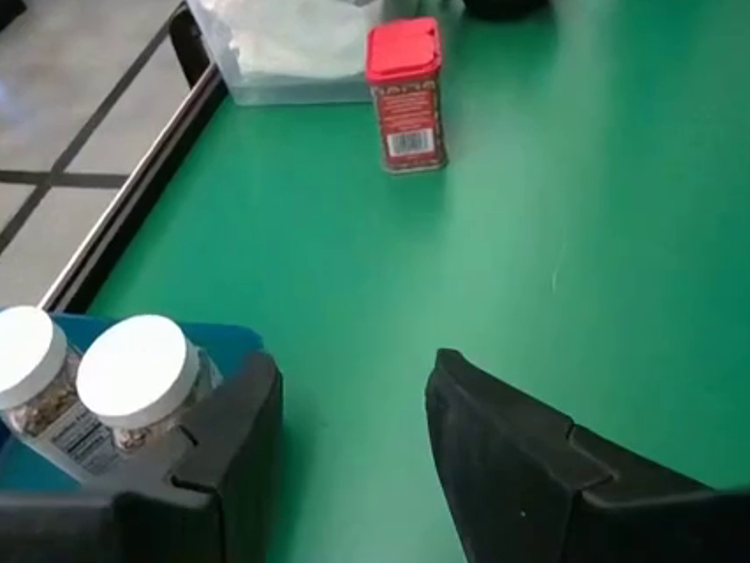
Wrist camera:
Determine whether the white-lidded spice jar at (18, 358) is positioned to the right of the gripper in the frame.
no
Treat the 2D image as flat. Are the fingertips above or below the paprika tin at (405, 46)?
below
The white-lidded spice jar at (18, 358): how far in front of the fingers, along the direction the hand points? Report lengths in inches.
approx. 4.7 inches
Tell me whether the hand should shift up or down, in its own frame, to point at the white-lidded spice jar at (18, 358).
down
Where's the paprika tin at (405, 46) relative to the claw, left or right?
right
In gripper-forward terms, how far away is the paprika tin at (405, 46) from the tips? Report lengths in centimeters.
approx. 30.8 centimeters
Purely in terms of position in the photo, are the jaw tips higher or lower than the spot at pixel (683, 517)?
higher
